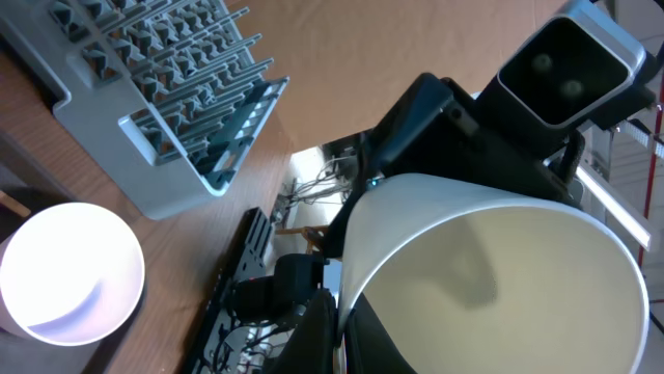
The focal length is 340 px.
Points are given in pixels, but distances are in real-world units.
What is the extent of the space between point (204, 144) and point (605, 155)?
4.386 meters

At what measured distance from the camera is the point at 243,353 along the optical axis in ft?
1.663

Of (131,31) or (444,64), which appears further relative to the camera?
(444,64)

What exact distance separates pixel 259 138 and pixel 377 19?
37.9 cm

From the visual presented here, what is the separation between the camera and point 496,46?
2.535ft

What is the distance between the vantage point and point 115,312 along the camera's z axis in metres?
0.315

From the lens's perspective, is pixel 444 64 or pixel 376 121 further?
pixel 376 121

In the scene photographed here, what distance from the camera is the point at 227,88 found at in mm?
644

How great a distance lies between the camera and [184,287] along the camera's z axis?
0.452 m

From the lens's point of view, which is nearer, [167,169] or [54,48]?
[54,48]

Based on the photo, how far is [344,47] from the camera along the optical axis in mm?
797

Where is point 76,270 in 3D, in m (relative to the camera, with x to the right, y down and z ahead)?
(-0.248, 0.080, 0.320)

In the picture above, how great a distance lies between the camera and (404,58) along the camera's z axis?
0.802m

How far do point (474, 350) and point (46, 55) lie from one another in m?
0.418

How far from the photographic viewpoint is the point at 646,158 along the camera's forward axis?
11.565 feet

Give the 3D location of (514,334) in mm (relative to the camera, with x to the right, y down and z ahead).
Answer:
(72, 59, 134)

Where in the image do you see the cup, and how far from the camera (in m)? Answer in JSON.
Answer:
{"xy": [488, 281], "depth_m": 0.141}

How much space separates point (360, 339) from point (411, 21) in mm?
814
